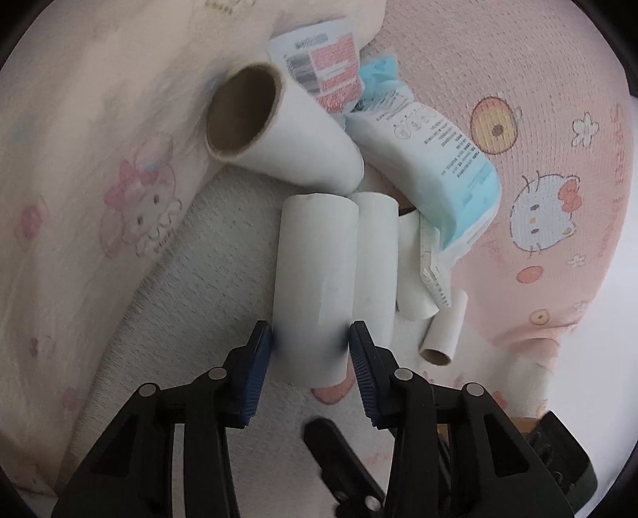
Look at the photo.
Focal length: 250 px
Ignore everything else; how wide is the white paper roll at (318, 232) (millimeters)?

About 41 millimeters across.

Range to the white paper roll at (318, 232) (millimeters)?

The depth is 120 millimeters.

